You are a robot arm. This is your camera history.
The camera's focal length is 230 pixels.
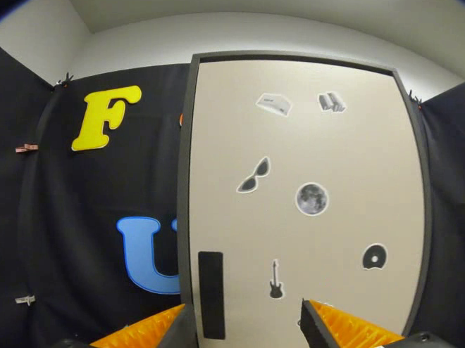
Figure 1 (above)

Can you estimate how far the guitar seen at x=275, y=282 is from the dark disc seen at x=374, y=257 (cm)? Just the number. 14.7
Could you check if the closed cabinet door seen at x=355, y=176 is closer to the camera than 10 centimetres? no
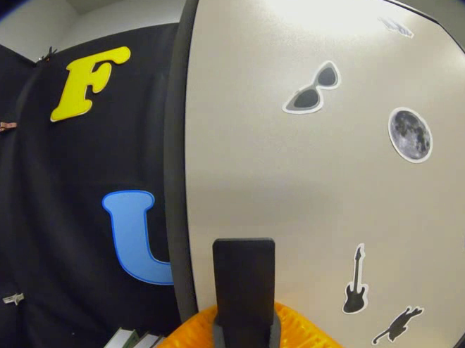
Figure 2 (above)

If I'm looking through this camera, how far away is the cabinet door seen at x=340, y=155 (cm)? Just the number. 13.5
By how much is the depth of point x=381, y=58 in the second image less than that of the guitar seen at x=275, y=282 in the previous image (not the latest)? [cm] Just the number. 12.4
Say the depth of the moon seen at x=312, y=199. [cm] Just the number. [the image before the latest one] 28.4
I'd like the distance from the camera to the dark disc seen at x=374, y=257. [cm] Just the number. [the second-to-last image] 25.6
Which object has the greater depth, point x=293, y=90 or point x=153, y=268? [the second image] point x=153, y=268
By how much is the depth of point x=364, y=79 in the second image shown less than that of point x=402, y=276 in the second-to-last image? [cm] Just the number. 10.2
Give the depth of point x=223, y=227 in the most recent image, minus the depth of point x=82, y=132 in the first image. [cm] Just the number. -67.3
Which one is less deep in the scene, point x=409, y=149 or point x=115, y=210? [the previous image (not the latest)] point x=409, y=149
